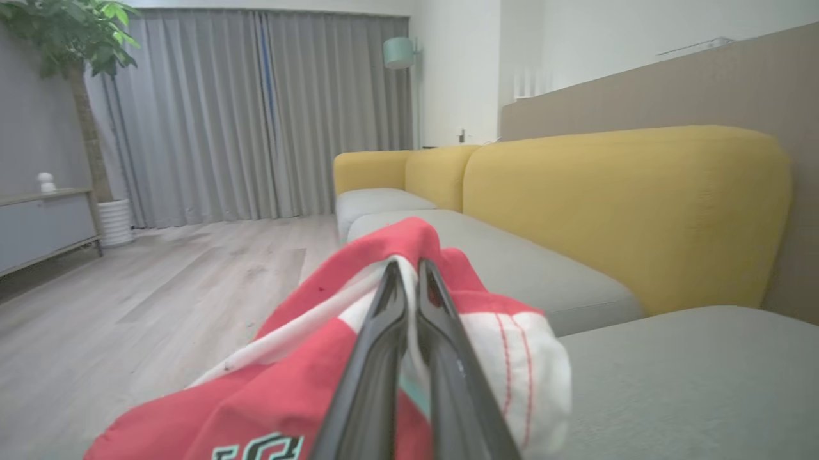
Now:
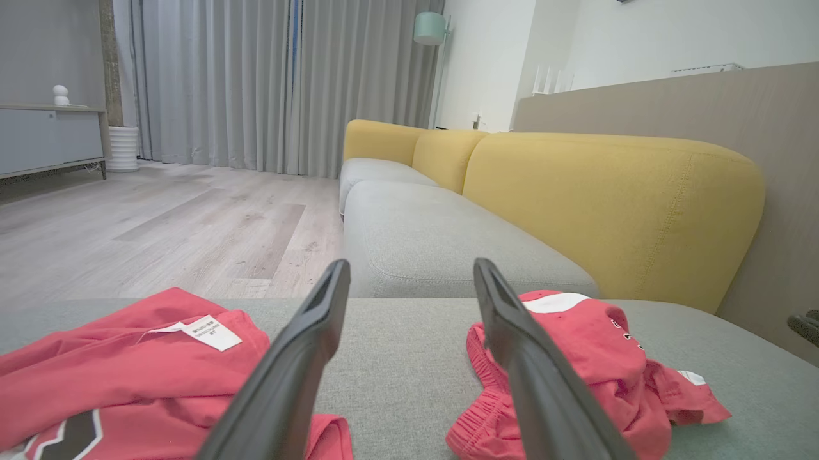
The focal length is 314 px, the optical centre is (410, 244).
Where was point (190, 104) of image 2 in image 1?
[177, 166]
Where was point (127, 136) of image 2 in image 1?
[118, 210]
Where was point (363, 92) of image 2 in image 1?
[344, 125]
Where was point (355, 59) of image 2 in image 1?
[331, 94]
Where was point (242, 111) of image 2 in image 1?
[229, 164]
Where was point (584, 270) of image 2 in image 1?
[617, 282]
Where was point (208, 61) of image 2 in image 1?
[188, 122]
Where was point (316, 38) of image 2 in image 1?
[289, 81]
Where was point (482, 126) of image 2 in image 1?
[468, 138]
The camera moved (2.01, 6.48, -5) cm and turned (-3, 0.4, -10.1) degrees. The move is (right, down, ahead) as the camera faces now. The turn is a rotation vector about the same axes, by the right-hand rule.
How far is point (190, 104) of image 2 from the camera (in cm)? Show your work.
In image 1: (177, 166)
Lens distortion: small
Corrected for the turn = (177, 166) rotated by (3, -0.4, 10.1) degrees = (189, 107)
Shift in y = 107 - 104 = 3 px, too small to triangulate
Estimated depth ≈ 301.2 cm
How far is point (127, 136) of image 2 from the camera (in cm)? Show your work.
In image 1: (118, 210)
Lens distortion: too large to triangulate
Estimated depth ≈ 236.6 cm
